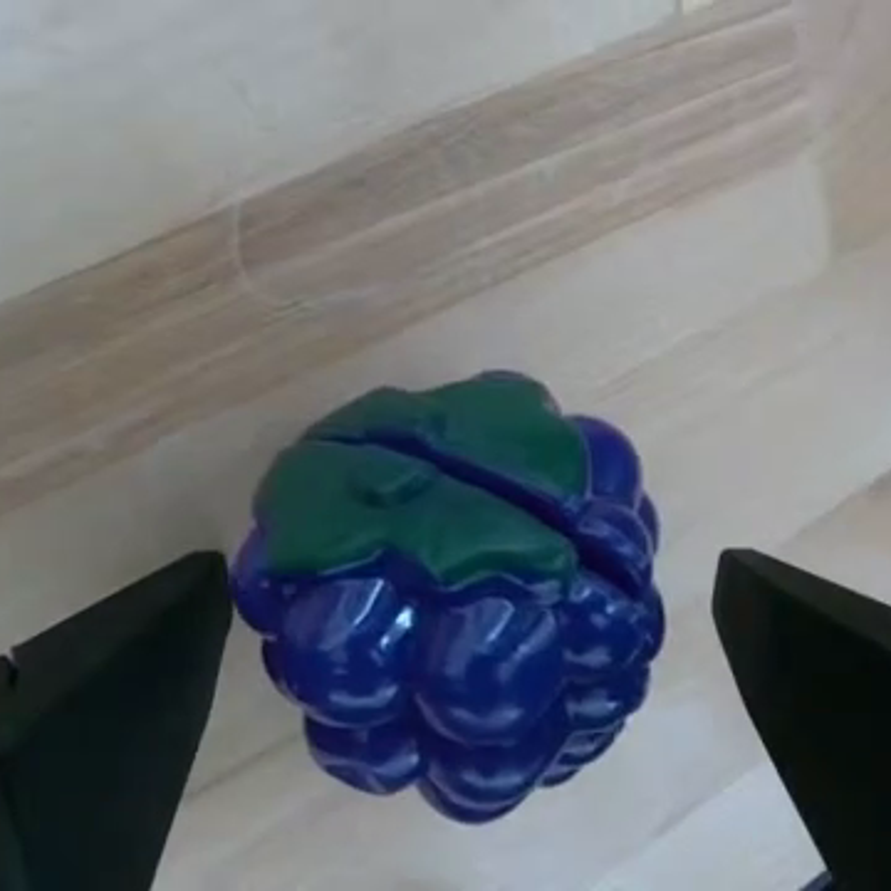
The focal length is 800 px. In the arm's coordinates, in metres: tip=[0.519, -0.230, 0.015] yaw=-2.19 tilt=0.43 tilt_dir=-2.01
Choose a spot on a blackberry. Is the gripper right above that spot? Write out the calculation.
Blackberry: at (446, 619)
Spot straight below the gripper: (476, 593)
Gap right in the image ≈ -0.016 m
Gap up in the image ≈ 0.011 m, ignoring height (the point only appears below the landing spot because of the viewpoint)
Image right, in the arm's axes = (cos(yaw), sin(yaw)) = (cos(-2.19), sin(-2.19)) = (-0.580, -0.814)
Image up, in the arm's axes = (-sin(yaw), cos(yaw)) = (0.814, -0.580)
Move = gap right · image right + gap up · image up = -0.016 · (-0.580, -0.814) + 0.011 · (0.814, -0.580) = (0.018, 0.007) m
New position = tip + move = (0.519, -0.230) + (0.018, 0.007) = (0.537, -0.223) m
Length of the move = √(0.018² + 0.007²) = 0.019 m
Lined up (within 0.02 m)? 0.019 < 0.02, so yes
